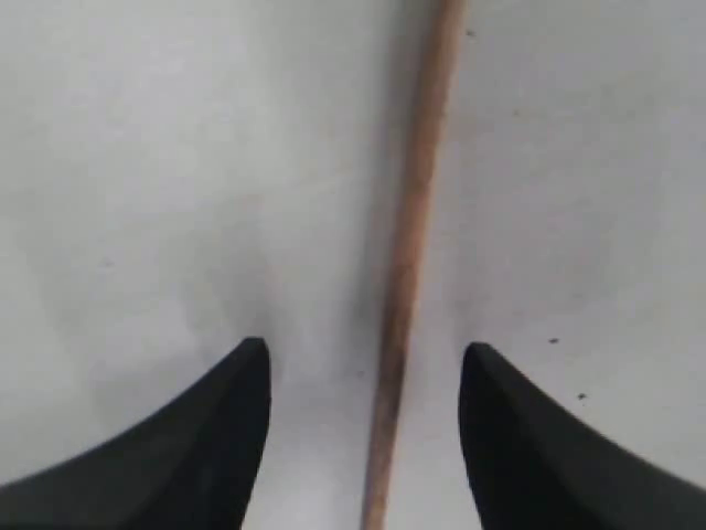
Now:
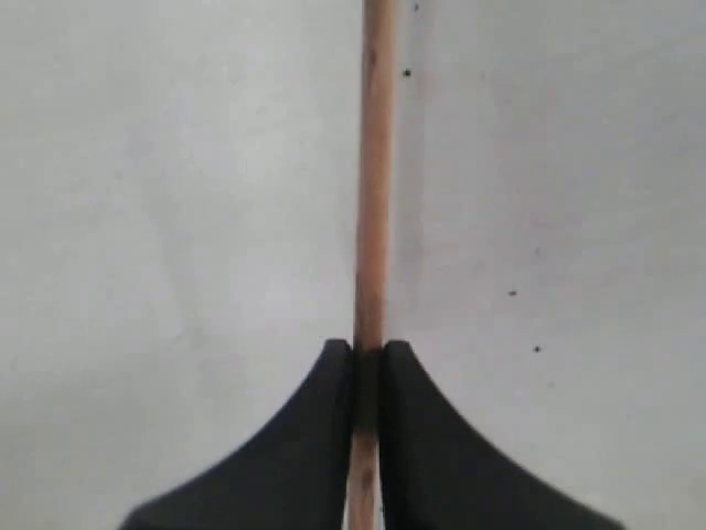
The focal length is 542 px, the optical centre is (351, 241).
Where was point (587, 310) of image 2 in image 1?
[623, 343]
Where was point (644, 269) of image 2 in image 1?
[678, 296]
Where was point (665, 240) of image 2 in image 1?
[697, 264]
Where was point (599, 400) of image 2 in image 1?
[638, 429]
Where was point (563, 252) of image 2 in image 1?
[595, 288]
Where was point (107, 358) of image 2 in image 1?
hidden
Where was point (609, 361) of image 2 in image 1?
[647, 390]
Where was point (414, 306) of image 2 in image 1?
[444, 361]
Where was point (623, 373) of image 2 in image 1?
[661, 400]
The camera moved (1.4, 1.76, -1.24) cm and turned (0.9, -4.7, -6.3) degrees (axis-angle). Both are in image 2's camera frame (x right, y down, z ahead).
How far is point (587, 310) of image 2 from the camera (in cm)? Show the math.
In image 1: (623, 343)
Lens distortion: small
With the camera's turn undone = (623, 343) rotated by (-0.9, 4.7, 6.3) degrees = (668, 390)
Disparity in x = 668 - 587 = 81 px
Pixels from centre = 668 - 351 = 317 px
Depth = (focal length * move right - pixels from centre * move ahead) / disparity = (542 * 1.4 - 317 * (-1.24)) / 81 = (758.8 - (-393.08)) / 81 = 1151.88 / 81 = 14.2 cm
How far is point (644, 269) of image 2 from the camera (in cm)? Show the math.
In image 1: (678, 296)
Lens distortion: small
With the camera's turn undone = (678, 296) rotated by (-0.9, 4.7, 6.3) degrees = (734, 348)
Disparity in x = 734 - 644 = 90 px
Pixels from centre = 734 - 351 = 383 px
Depth = (focal length * move right - pixels from centre * move ahead) / disparity = (542 * 1.4 - 383 * (-1.24)) / 90 = (758.8 - (-474.92)) / 90 = 1233.72 / 90 = 13.7 cm
